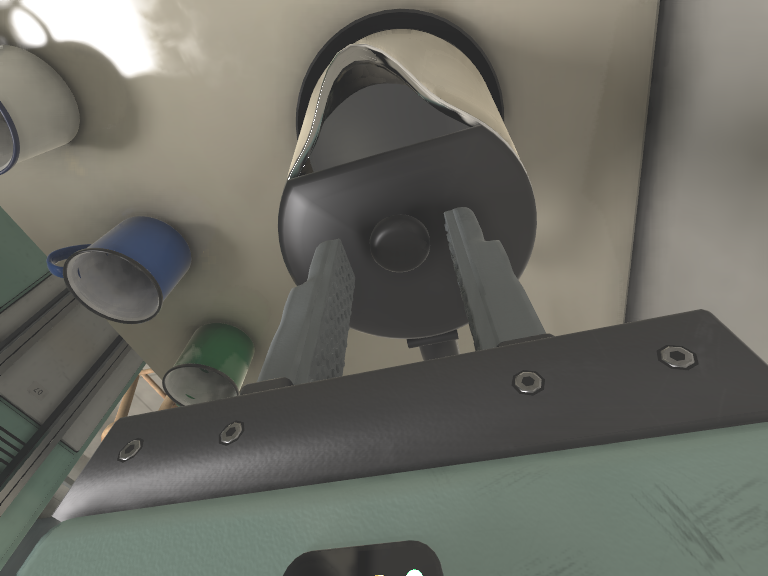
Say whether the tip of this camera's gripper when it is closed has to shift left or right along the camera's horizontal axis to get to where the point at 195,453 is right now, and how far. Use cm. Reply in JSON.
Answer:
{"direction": "left", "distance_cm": 3.7}

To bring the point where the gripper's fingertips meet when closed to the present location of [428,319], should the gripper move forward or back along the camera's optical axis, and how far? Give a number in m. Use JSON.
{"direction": "forward", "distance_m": 0.043}

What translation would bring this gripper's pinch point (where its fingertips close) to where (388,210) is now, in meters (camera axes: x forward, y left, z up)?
(0.007, 0.003, 0.016)

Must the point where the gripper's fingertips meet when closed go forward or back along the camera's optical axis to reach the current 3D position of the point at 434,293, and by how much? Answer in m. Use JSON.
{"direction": "forward", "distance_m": 0.031}

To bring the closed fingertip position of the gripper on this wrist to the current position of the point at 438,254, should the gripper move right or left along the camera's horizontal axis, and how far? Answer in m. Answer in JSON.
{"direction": "right", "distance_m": 0.019}

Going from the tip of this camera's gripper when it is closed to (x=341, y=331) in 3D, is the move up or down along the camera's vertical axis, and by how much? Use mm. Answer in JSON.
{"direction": "down", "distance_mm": 31}

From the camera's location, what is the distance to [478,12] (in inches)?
11.75

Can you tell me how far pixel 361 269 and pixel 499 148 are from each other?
0.252 ft

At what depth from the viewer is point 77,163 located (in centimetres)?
37.4

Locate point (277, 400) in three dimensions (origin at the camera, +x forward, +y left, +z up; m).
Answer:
(0.069, 0.019, -0.021)

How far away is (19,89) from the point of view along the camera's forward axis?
289 millimetres

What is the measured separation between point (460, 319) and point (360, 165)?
0.305ft

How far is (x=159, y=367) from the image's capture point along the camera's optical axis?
54.5 cm

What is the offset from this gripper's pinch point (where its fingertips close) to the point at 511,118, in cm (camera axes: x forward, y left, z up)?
(19.2, -11.0, 13.7)

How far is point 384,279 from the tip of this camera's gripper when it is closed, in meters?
0.029

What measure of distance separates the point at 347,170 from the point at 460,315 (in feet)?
0.299

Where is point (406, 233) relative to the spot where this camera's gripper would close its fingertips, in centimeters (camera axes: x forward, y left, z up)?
(-0.9, -0.3, 0.4)

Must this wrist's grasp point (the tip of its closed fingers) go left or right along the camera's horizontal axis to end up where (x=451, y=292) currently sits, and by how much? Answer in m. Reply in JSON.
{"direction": "right", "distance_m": 0.027}

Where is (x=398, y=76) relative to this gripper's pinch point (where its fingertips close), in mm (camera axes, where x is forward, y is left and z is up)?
(-10, 0, 63)

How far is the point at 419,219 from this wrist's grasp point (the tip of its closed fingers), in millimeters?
18
